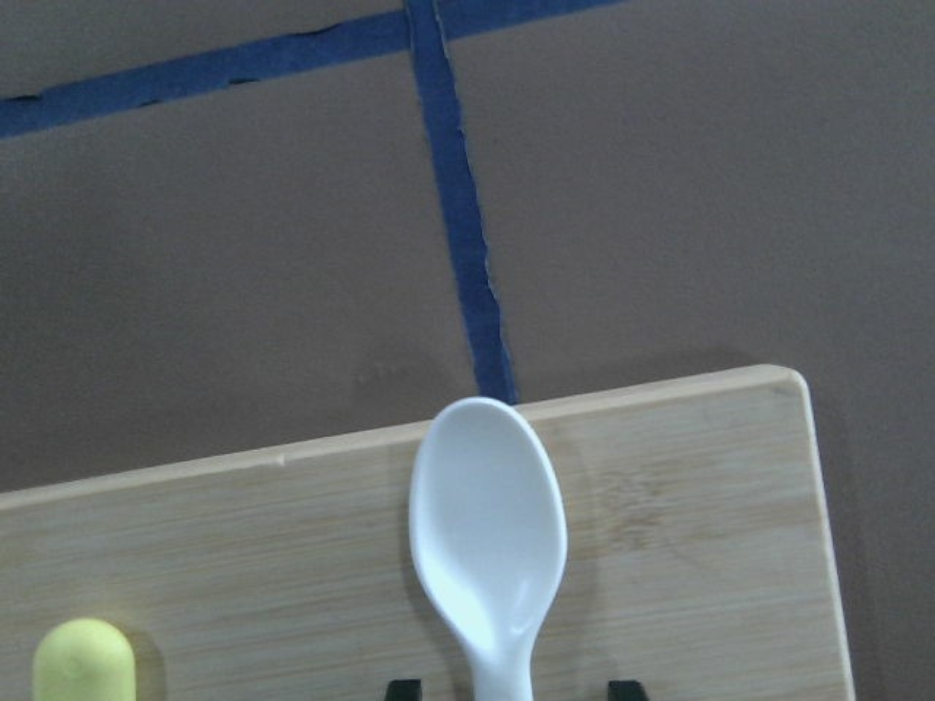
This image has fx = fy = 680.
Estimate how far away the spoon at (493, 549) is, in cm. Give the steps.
Actual span ≈ 3.3 cm
Edges: (411, 549), (567, 549)
Span in pixels = 567 − 411 = 156 px
Distance from the camera = focal length × actual span ÷ span in pixels = 680 × 3.3 ÷ 156 = 14.4 cm
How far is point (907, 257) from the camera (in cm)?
16.3
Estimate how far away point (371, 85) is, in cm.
16.7
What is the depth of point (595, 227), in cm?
16.6
